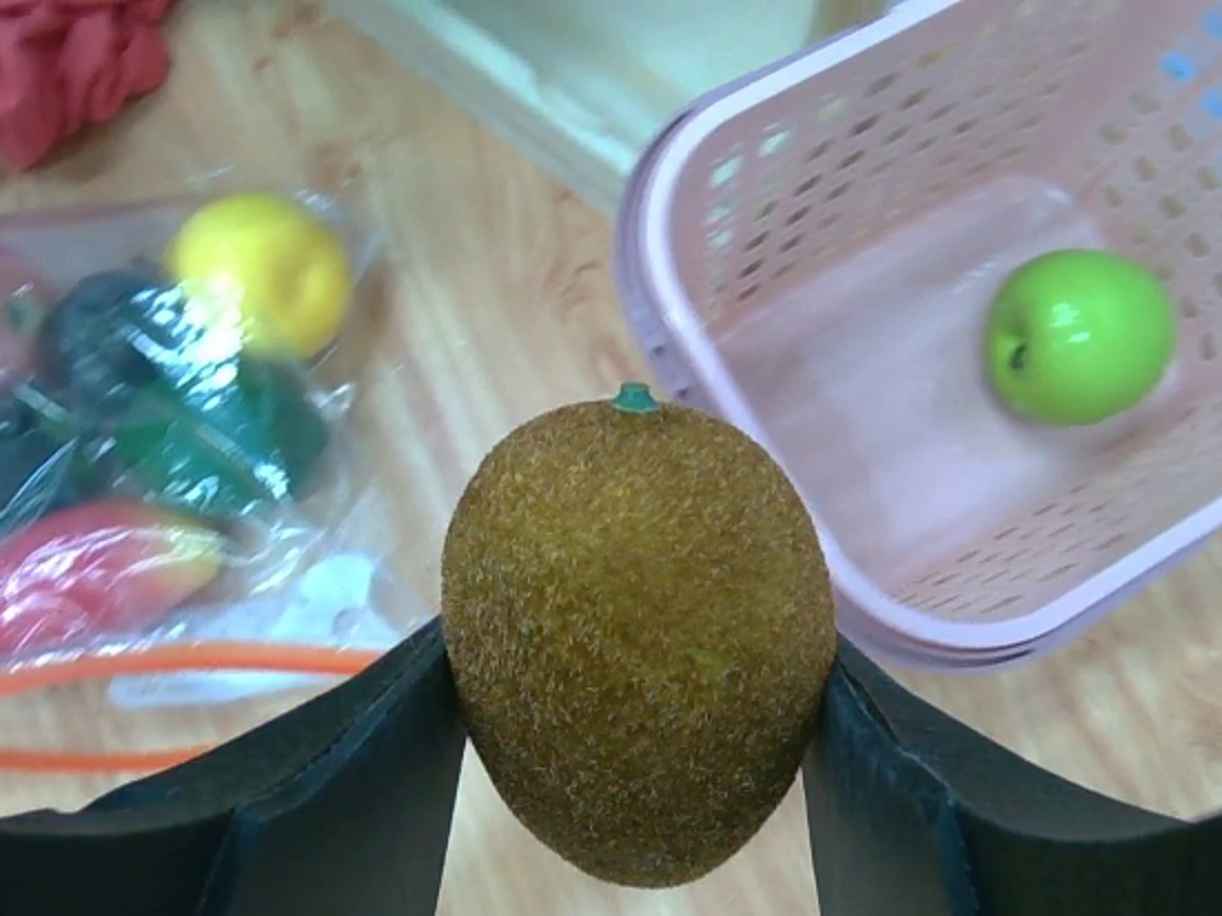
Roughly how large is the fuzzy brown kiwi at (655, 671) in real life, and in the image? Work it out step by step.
Physical size ~ 6.5 cm
Opposite edges: (563, 409), (723, 861)
Apparent size = sqrt((723 - 563)**2 + (861 - 409)**2) = 479 px
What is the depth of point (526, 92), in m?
0.398
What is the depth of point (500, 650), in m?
0.109
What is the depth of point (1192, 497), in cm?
28.6
